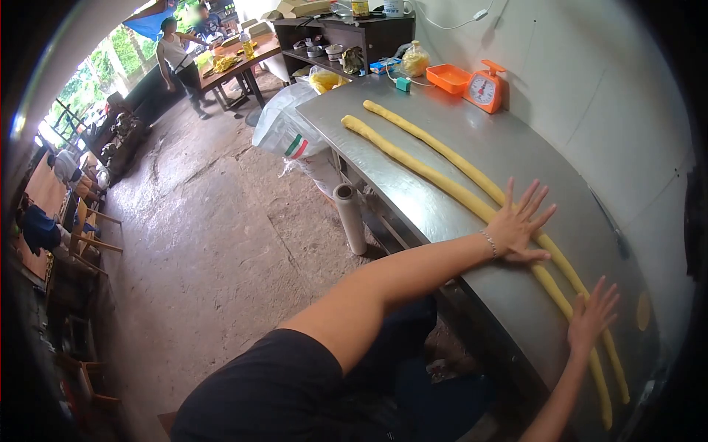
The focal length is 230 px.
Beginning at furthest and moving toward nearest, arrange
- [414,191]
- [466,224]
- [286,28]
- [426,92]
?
[286,28]
[426,92]
[414,191]
[466,224]

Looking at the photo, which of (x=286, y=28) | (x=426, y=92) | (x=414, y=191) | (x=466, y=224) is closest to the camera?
(x=466, y=224)

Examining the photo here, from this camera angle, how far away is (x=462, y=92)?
61.4 cm

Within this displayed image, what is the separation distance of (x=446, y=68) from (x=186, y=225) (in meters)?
1.942

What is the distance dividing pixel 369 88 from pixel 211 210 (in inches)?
56.20

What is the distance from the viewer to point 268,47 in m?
2.544

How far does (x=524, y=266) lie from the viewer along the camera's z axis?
1.178 ft

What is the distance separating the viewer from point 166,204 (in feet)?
5.219

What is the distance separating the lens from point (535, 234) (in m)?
0.378

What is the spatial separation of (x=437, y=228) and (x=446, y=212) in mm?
42

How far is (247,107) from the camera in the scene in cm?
220.0

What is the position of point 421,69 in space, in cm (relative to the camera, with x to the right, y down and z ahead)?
(24.5, -55.9, 67.0)

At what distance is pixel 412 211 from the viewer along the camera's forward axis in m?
0.463

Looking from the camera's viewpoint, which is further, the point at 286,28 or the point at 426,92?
the point at 286,28

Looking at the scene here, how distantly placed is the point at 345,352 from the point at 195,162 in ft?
8.101

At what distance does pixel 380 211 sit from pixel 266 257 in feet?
2.639

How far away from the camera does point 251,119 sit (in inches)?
78.85

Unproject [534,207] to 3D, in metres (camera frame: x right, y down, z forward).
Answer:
(0.373, -0.029, 0.361)

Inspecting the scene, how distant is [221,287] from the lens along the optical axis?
1.169 metres

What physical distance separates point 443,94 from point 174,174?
253.8 centimetres

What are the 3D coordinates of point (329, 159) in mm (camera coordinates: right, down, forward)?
(-111, -277, 977)
